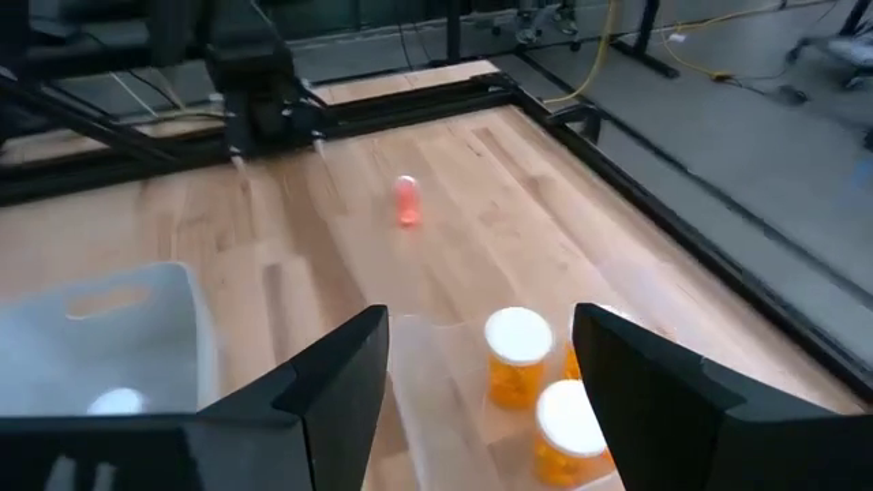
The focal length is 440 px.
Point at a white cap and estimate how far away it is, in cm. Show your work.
Location: (516, 326)
Opposite edges: (486, 336), (551, 336)
Size in pixels = 551 - 486 = 65 px
Real size ≈ 4.4 cm
Distance from the camera = focal length × real size / size in pixels = 440 × 4.4 / 65 = 29.8 cm
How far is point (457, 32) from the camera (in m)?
2.789
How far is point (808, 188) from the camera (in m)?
2.039
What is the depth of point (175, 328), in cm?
36.4
